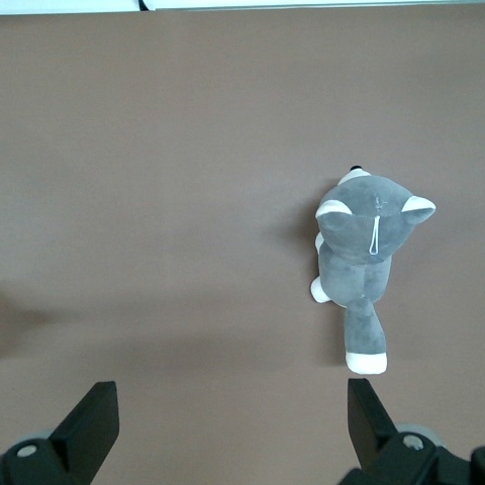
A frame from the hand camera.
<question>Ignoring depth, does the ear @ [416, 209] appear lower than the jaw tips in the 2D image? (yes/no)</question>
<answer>No</answer>
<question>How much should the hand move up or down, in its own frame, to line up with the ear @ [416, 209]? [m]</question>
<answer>Up 0.066 m</answer>
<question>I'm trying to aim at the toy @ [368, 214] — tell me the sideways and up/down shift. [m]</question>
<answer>Right 0.140 m; up 0.060 m</answer>
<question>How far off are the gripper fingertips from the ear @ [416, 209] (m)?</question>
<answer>0.361 m</answer>
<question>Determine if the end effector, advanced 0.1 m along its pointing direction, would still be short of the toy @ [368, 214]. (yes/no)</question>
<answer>Yes</answer>
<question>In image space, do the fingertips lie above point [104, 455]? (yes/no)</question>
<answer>Yes</answer>
